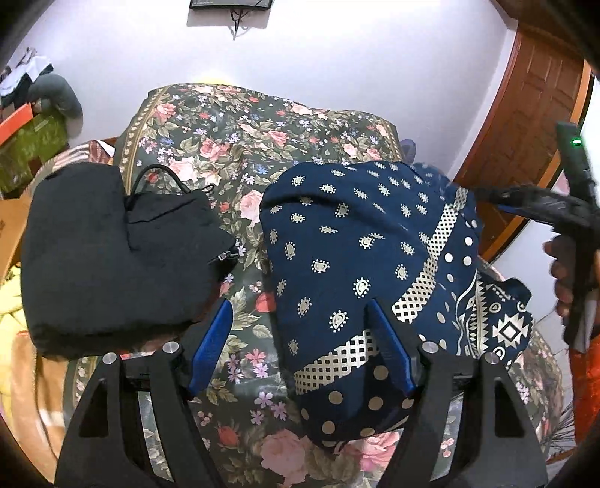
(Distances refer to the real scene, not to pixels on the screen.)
Question: Give an estimate of the distance between pixel (254, 184) and pixel (185, 74). A rough figure will do. Reply in plain English.
Answer: approx 1134 mm

Question: What depth does the camera see pixel (185, 74) at? A rough figure will do. Reply in plain English.
Answer: That's 861 mm.

Question: Please tell me whether pixel (168, 186) or pixel (291, 117) is farther from the camera. Reply in plain English.
Answer: Pixel (291, 117), it's more distant.

Question: Pixel (168, 186) and pixel (252, 184): distance? A rough figure will do. Reply in plain English.
Answer: That's roughly 145 mm.

Question: So how far away from us is pixel (422, 157) in this picture? A rough figure will do. Reply in plain English.
Answer: That's 1687 mm.

